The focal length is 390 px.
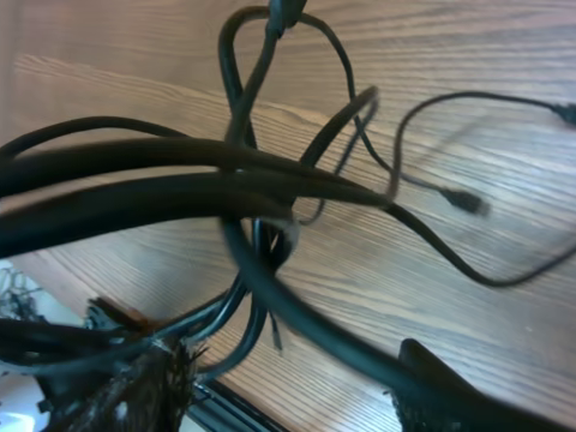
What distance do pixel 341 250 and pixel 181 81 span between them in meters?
0.331

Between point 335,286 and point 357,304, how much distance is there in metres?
0.030

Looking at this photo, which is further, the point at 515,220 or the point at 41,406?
the point at 41,406

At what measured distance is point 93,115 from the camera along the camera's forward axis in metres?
0.664

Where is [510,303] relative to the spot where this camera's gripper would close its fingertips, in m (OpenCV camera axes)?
(0.193, 0.042, 0.240)

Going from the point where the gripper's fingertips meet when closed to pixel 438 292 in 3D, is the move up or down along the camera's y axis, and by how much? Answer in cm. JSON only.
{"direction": "down", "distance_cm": 3.8}

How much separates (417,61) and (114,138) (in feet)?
1.589

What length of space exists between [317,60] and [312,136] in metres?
0.084

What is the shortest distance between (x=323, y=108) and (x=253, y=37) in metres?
0.138

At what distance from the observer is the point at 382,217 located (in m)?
0.396

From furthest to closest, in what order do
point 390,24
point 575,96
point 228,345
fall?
point 228,345, point 390,24, point 575,96

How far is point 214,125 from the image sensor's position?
0.517 m

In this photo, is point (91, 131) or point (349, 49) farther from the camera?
point (91, 131)

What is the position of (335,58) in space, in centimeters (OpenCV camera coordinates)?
(5.2, -17.1, 42.0)

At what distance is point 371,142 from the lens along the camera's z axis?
400 mm

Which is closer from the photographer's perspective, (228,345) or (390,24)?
(390,24)

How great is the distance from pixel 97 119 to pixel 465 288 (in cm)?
58.9

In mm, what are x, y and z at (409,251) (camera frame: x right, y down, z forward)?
(120, 35, 381)

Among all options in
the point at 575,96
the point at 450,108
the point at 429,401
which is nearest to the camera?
the point at 429,401

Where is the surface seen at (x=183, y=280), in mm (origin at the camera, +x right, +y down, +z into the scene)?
(-148, 91, 556)

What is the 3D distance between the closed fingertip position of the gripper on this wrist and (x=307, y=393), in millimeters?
392

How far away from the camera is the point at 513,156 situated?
1.086ft

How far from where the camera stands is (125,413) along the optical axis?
0.199 feet

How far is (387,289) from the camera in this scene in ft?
1.297

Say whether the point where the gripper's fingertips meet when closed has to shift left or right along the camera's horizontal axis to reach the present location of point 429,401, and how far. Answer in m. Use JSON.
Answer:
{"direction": "right", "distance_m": 0.024}

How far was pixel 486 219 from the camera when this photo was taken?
344 millimetres

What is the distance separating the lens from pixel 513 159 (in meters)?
0.331
